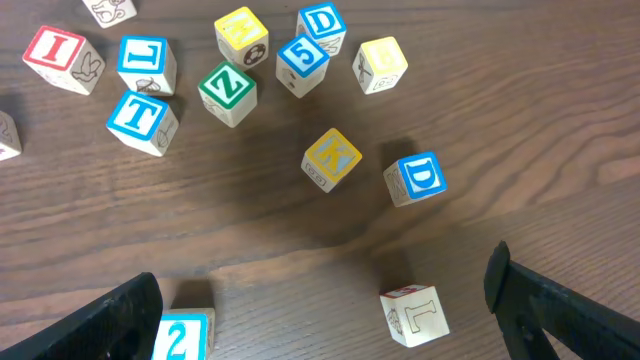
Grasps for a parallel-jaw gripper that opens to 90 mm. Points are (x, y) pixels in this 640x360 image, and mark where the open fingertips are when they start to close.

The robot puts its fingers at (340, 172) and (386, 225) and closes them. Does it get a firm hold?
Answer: No

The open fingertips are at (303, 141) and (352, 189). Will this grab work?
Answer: Yes

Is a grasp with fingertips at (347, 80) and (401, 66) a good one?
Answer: Yes

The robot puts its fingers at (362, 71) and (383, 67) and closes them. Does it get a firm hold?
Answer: No

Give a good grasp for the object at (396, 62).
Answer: [[340, 91], [412, 64]]

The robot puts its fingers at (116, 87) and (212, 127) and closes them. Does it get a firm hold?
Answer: No

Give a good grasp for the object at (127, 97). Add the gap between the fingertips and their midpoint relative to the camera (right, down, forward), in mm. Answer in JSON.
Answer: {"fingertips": [[99, 112], [198, 152]], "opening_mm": 76, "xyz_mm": [-121, -33, 233]}

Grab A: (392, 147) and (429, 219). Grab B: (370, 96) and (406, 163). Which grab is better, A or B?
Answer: A

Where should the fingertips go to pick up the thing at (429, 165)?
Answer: [[373, 168], [441, 193]]

